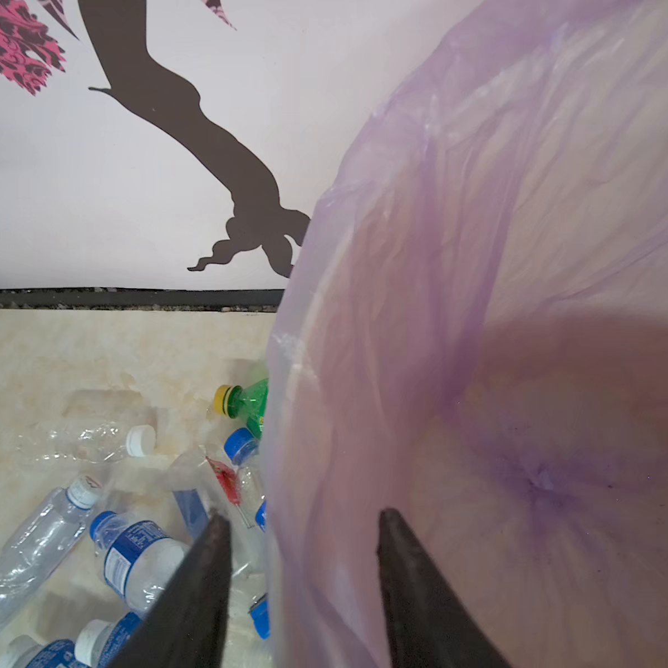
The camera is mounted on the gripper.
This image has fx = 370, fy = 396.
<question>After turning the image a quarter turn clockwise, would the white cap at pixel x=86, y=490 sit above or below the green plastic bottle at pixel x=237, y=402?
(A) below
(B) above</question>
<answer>B</answer>
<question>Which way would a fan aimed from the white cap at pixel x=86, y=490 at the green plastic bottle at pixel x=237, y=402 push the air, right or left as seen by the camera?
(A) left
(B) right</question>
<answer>B</answer>
